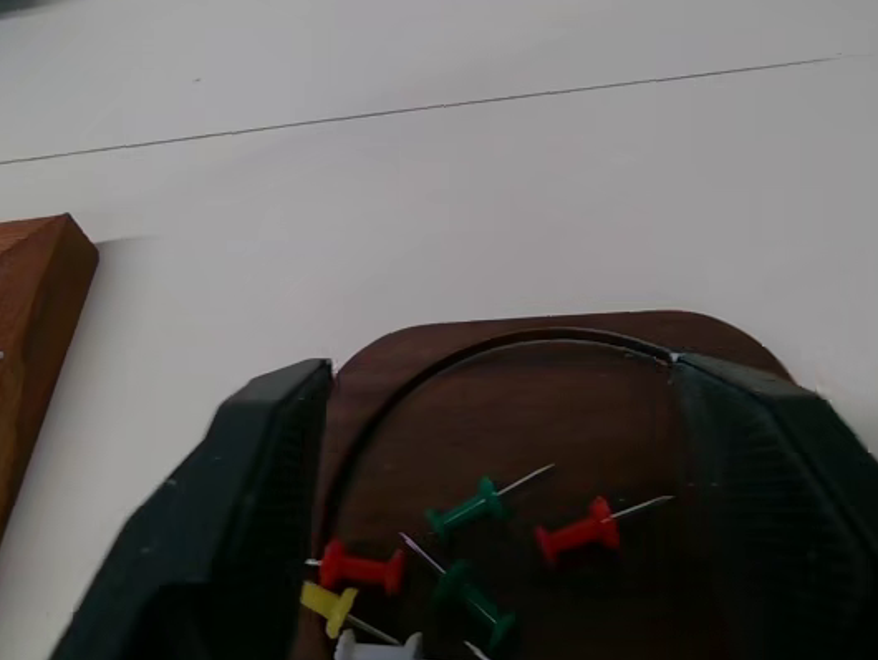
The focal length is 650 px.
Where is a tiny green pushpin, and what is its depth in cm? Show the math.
Position in the image: (453, 586)
Opposite edges: (407, 535), (501, 639)
Size in pixels = √((501 − 407)² + (639 − 535)²) = 140 px
True size ≈ 2.7 cm
Depth = focal length × true size / size in pixels = 650 × 2.7 / 140 = 12.5 cm
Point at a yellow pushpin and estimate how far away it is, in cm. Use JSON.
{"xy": [320, 601], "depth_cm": 12.7}
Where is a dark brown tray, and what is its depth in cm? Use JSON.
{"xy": [516, 403], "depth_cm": 14.5}
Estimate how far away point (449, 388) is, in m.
0.15
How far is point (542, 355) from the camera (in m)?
0.15
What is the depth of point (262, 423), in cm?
7.3
